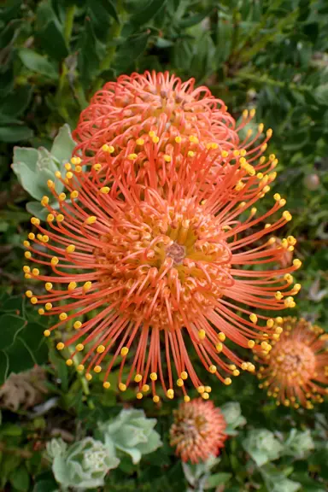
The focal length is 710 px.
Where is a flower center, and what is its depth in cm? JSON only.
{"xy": [163, 263], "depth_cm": 25.8}
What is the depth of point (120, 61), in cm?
31.1
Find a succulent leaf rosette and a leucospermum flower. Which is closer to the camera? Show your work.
Succulent leaf rosette: pixel (81, 463), depth: about 31.2 cm
Leucospermum flower: pixel (162, 266), depth: about 25.6 cm
Depths: 25.6 < 31.2
Closer to the camera: leucospermum flower
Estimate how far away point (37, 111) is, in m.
0.373
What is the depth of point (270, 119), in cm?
37.1
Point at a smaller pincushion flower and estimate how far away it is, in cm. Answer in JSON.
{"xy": [197, 430], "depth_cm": 34.4}
